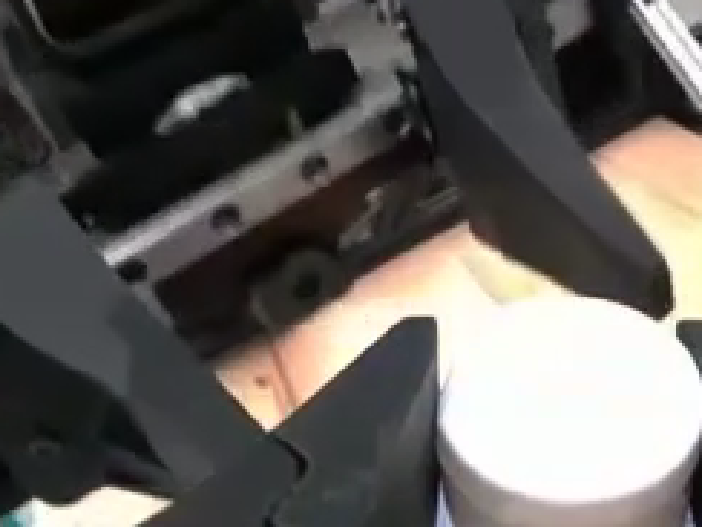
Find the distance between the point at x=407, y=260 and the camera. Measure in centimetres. 66.7 centimetres
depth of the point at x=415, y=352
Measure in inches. 3.8 inches
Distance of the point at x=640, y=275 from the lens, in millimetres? 133 millimetres
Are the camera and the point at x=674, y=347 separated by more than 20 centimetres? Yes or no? No
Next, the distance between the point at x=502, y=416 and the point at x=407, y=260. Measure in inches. 22.8 inches
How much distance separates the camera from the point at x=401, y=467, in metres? 0.079 metres
